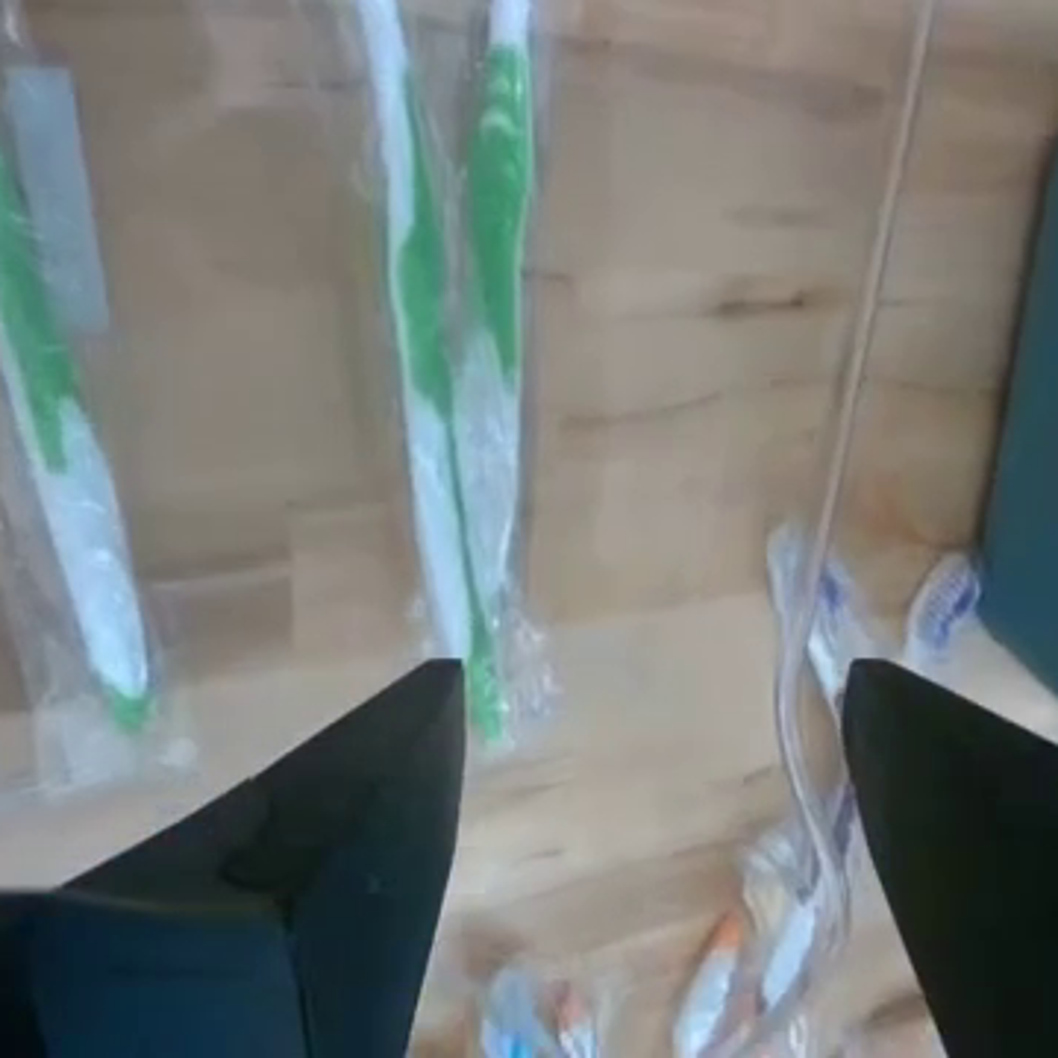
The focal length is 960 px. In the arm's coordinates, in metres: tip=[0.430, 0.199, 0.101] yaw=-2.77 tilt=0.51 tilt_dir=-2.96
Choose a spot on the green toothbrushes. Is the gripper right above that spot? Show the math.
Green toothbrushes: at (433, 324)
Spot straight below the gripper: (384, 434)
Error right in the picture ≈ 0.012 m
Error up in the picture ≈ 0.021 m
Picture right, in the arm's axes = (cos(yaw), sin(yaw)) = (cos(-2.77), sin(-2.77)) = (-0.932, -0.363)
Picture up, in the arm's axes = (-sin(yaw), cos(yaw)) = (0.363, -0.932)
Move = error right * picture right + error up * picture up = 0.012 * (-0.932, -0.363) + 0.021 * (0.363, -0.932) = (-0.004, -0.024) m
Goal = tip + move = (0.430, 0.199) + (-0.004, -0.024) = (0.426, 0.175) m
Distance to move = sqrt((-0.004)^2 + (-0.024)^2) = 0.024 m
Lined up (within 0.02 m)? 0.024 >= 0.02, so no
